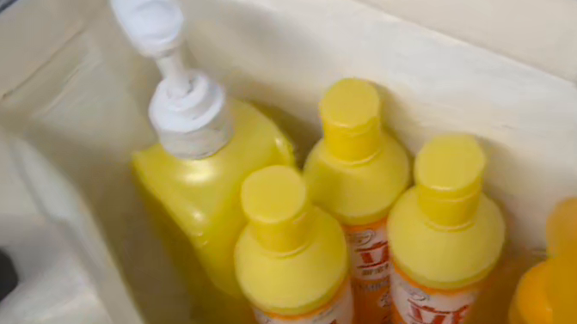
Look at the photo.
the yellow cap at (448, 159) est. width	2.6 centimeters
the bag camera range	25.9 centimeters
depth to the yellow cap at (448, 159)	23.5 centimeters
